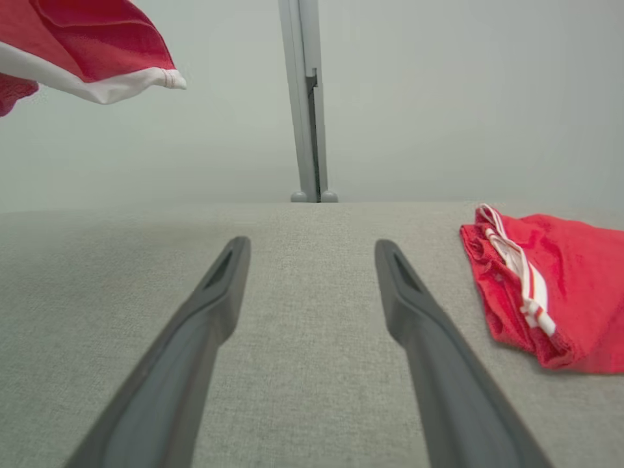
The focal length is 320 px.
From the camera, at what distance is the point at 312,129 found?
0.658 metres

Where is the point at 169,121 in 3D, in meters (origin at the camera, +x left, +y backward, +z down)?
(0.309, -0.683, -0.244)

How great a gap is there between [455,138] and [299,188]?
34.0cm

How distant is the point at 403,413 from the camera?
0.186m

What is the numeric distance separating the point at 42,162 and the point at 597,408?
1097 mm

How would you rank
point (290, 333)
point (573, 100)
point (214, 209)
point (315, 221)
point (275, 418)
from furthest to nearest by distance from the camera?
point (573, 100) > point (214, 209) > point (315, 221) > point (290, 333) > point (275, 418)

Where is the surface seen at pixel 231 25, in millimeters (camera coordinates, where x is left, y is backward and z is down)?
(146, -564, -379)

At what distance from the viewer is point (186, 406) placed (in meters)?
0.061

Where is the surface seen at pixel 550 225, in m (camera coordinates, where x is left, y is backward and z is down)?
(-0.225, -0.291, -0.008)

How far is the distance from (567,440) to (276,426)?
16.3 cm

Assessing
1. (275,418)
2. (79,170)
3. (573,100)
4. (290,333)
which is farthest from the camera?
(79,170)

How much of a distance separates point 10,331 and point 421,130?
0.653 meters

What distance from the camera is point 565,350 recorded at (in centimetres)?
18.4

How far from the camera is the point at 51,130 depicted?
29.13 inches

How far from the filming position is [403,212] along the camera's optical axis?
39.3 centimetres

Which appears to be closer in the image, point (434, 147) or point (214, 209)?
point (214, 209)

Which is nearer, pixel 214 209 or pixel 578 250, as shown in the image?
pixel 578 250

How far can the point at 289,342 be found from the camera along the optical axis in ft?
0.758

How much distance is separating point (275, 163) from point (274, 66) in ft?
0.631

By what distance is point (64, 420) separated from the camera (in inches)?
7.79

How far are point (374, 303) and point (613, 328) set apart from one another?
160 millimetres

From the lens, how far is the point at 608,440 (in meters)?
0.164

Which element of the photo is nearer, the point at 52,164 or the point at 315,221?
the point at 315,221
